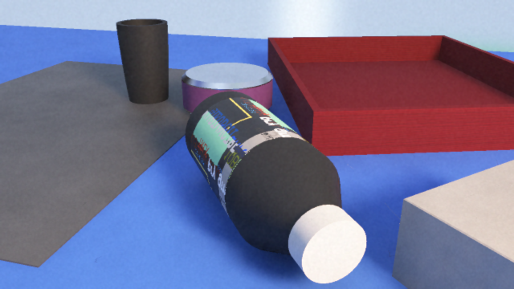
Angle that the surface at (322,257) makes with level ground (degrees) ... 90
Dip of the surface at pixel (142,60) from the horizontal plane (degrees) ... 87
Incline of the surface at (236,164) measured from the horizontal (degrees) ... 51
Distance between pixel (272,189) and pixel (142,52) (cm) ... 27.2
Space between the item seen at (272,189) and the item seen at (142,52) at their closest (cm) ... 16.0
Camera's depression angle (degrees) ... 23
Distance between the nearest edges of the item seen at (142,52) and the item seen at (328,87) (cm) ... 11.5
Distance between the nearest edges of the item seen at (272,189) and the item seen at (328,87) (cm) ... 3.7
